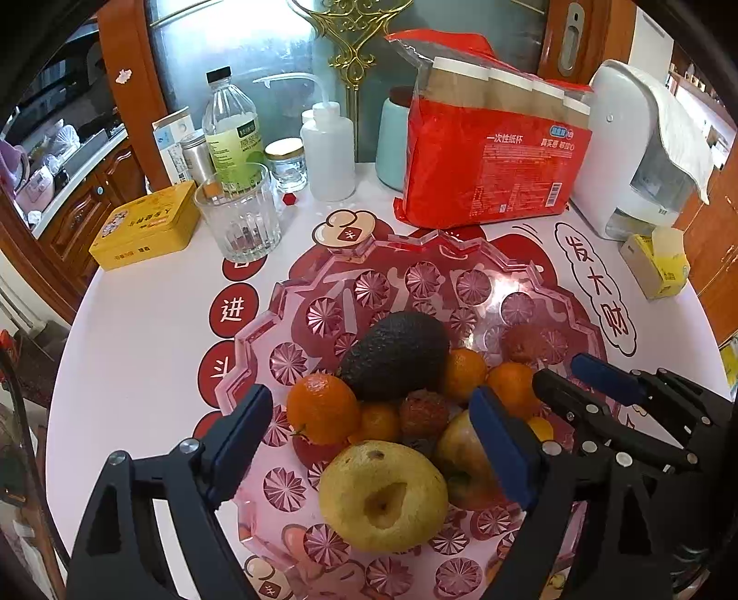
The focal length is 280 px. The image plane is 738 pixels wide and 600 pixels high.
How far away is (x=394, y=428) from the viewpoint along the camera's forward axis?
17.1 cm

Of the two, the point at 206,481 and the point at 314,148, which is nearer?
the point at 206,481

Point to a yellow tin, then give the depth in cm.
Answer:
[147, 226], 27.0 cm

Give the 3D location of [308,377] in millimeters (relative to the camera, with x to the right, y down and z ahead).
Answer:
(-35, 38, 163)

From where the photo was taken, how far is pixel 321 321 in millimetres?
203

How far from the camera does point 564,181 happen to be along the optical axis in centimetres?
29.3

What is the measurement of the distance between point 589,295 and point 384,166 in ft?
1.03

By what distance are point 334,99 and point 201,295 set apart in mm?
346

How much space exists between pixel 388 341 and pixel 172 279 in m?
0.28

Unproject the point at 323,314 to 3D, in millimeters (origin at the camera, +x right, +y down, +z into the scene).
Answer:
(-32, 1, 204)

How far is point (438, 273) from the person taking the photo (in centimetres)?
22.4

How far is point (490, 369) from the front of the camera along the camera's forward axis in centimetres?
21.6

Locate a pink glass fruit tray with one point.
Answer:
[276, 295]

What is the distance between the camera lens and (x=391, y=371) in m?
0.17

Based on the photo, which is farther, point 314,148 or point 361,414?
point 314,148

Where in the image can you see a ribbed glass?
(240, 216)

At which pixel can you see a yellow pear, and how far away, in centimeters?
(382,496), 12.1 centimeters

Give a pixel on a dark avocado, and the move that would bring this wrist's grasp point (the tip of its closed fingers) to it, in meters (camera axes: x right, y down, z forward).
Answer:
(396, 355), offset (0.018, -0.009, 0.043)

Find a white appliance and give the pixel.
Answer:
[646,147]

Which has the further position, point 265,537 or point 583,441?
point 265,537

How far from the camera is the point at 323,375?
0.16 metres

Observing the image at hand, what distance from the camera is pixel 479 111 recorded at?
19.8cm

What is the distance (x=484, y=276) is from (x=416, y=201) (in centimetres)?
12.3
